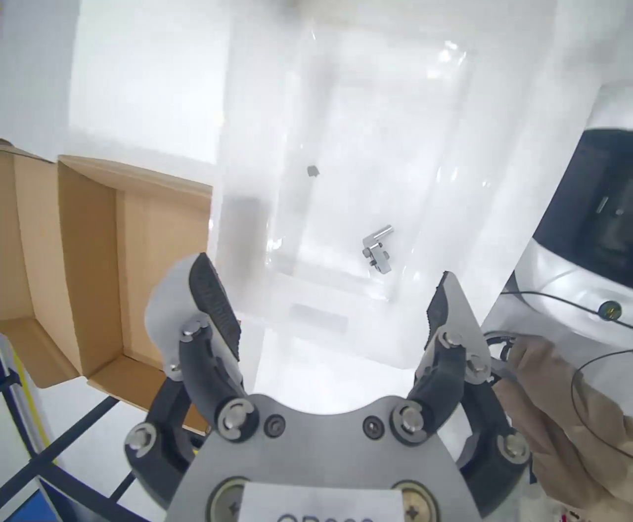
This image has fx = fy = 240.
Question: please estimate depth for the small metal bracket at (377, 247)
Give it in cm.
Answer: 24.0

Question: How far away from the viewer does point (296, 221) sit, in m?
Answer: 0.267

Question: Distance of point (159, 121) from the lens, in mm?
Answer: 257

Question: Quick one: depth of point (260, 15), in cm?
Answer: 16.1

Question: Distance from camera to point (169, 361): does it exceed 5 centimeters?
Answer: yes

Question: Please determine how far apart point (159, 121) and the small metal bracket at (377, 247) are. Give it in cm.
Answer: 28.0

